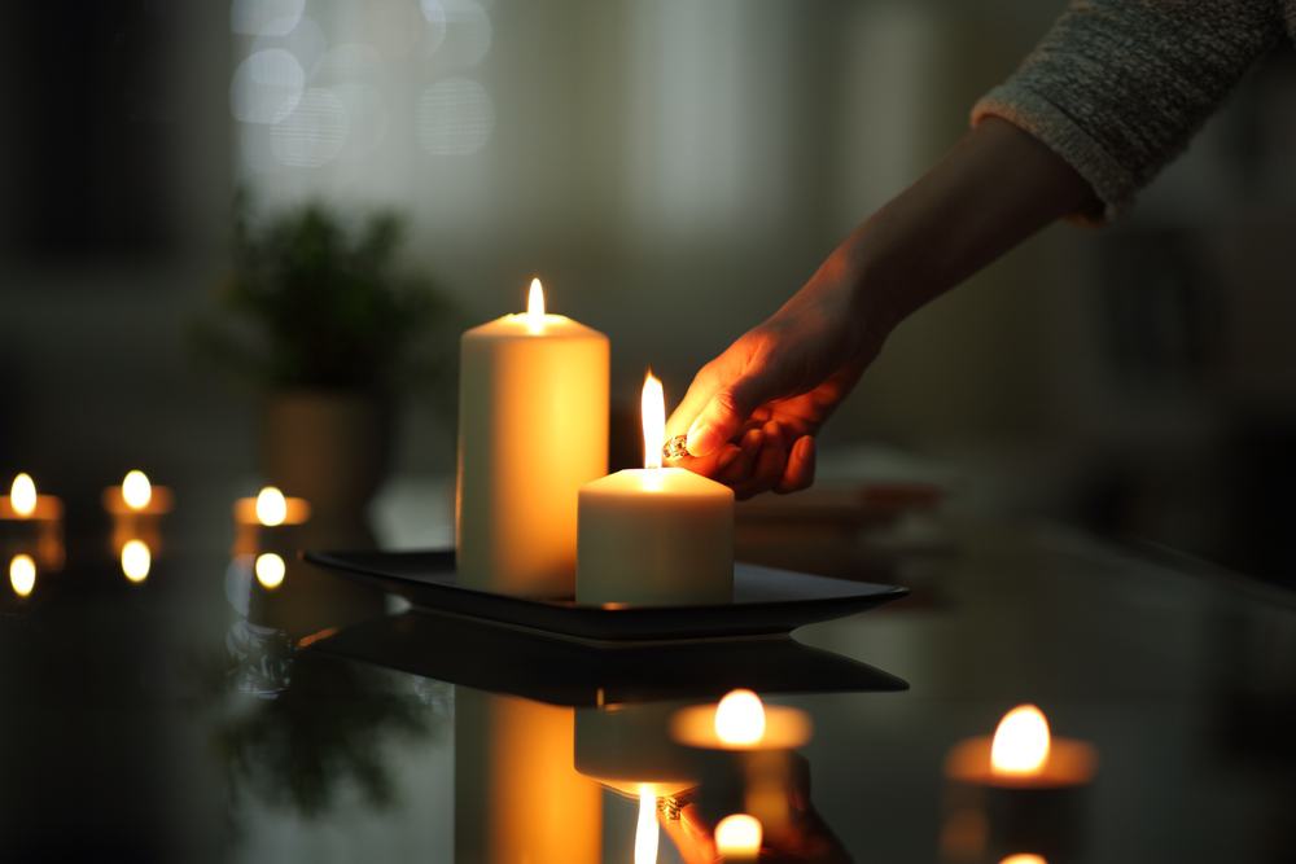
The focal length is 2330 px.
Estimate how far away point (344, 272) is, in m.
1.78
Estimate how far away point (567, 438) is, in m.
1.14
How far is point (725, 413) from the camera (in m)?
1.18
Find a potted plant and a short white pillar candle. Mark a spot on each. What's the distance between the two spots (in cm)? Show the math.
Potted plant: at (327, 346), depth ≈ 173.7 cm
Short white pillar candle: at (656, 531), depth ≈ 106.8 cm
Offset in the image plane ≈ 26.7 cm
Depth offset = 173.7 − 106.8 = 66.9 cm
Total distance = √(offset in the image plane² + depth offset²) = √(26.7² + 66.9²) = 72.0 cm
